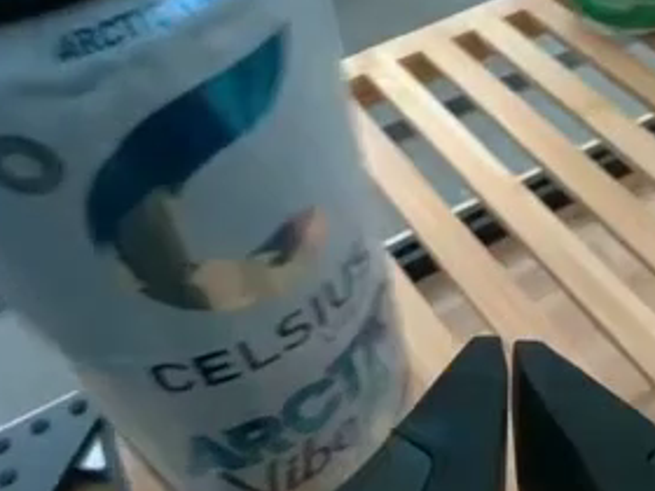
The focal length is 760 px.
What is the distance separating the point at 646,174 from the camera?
251mm

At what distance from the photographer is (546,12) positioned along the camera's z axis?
1.079 ft

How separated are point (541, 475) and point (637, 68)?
0.821 feet

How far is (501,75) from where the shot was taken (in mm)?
314

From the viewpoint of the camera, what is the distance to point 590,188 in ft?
0.821

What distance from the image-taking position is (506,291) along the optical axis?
229 millimetres

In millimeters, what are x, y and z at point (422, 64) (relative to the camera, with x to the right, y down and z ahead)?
(42, -79, 326)

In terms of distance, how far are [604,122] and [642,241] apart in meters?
0.061

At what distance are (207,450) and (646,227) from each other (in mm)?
168

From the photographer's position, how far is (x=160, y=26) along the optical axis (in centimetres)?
7.7

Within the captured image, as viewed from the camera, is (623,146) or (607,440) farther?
(623,146)

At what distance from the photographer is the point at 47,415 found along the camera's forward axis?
0.426m

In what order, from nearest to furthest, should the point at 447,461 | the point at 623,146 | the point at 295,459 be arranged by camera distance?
the point at 447,461
the point at 295,459
the point at 623,146

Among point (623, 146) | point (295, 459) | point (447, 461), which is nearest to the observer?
point (447, 461)

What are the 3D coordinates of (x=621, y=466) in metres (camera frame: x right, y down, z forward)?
(0.026, 0.020, 0.064)

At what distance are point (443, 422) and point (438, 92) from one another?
255mm

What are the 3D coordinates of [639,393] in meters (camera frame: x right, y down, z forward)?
(0.086, 0.041, 0.199)

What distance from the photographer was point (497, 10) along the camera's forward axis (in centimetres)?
33.6

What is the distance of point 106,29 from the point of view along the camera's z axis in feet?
0.249

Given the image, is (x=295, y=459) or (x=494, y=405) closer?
(x=494, y=405)

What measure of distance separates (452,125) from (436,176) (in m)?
0.021

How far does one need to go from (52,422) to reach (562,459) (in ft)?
1.288
